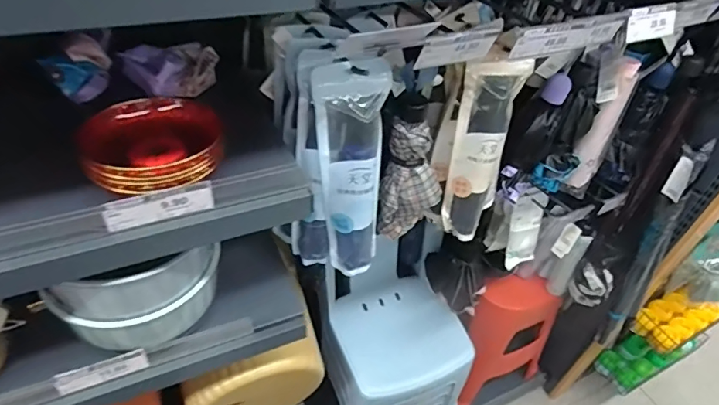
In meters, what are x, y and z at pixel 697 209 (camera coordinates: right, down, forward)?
(0.771, 0.015, 1.060)

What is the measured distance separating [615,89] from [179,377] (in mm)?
813

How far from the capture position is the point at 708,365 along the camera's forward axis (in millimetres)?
1824

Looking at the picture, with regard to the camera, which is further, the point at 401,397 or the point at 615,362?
the point at 615,362

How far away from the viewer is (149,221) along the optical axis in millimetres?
484

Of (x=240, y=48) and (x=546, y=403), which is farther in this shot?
(x=546, y=403)

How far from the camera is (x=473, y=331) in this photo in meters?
1.364

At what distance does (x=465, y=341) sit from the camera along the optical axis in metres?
1.181

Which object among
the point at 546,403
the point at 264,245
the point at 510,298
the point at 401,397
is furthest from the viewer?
the point at 546,403

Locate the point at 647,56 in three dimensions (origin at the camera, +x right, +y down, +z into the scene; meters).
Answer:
(0.534, -0.270, 0.861)

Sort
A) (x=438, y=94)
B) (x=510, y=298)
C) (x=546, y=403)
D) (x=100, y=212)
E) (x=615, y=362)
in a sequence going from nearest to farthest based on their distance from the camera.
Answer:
(x=100, y=212) → (x=438, y=94) → (x=510, y=298) → (x=615, y=362) → (x=546, y=403)

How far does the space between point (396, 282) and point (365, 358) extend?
0.238m

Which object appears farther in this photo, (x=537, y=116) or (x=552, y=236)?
(x=552, y=236)

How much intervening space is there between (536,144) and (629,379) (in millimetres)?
1178

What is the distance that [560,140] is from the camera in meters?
0.825

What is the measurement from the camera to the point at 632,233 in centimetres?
107.0

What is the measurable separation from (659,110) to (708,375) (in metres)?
1.480

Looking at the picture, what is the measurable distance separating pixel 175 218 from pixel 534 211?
840 millimetres

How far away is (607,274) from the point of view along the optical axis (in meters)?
1.113

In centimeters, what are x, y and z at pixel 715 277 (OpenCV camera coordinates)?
(90.6, 19.2, 118.3)

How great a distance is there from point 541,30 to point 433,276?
30.17 inches

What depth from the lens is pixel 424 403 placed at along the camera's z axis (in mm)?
1210

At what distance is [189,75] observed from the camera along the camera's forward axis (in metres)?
0.645
